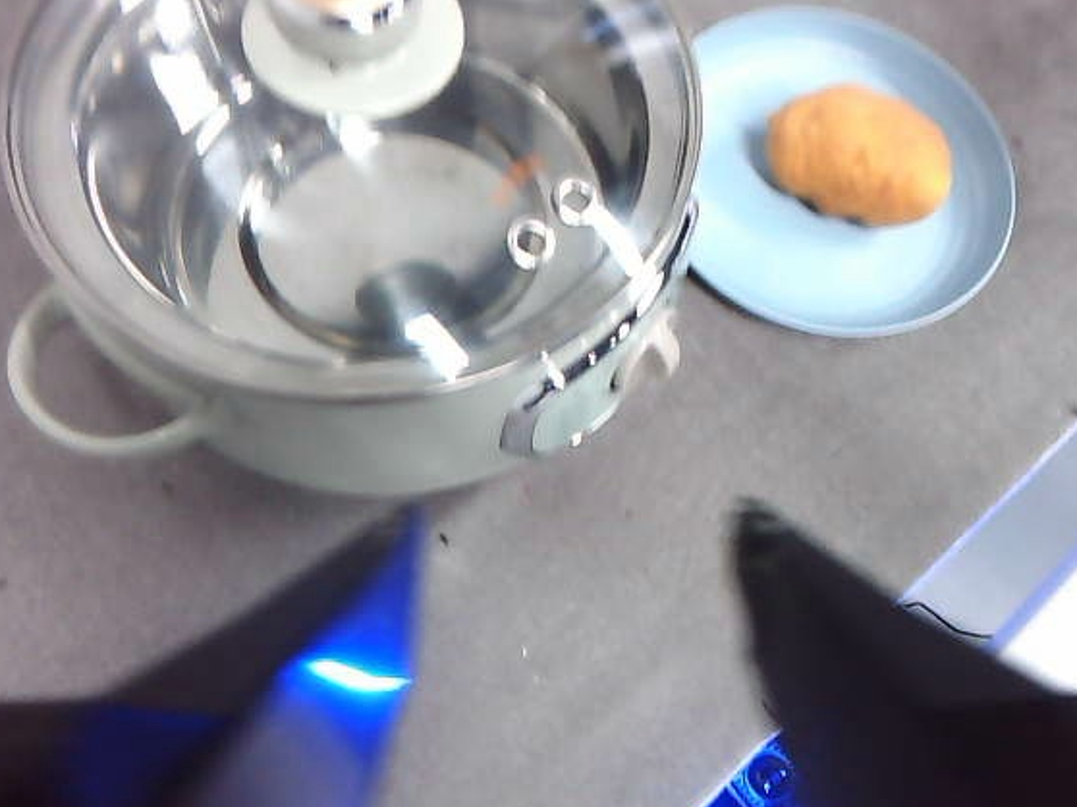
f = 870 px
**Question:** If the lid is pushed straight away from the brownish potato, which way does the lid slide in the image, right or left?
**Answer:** Left

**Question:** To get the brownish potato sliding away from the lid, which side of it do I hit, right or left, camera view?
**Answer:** Left

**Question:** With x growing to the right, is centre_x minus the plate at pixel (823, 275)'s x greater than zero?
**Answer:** No

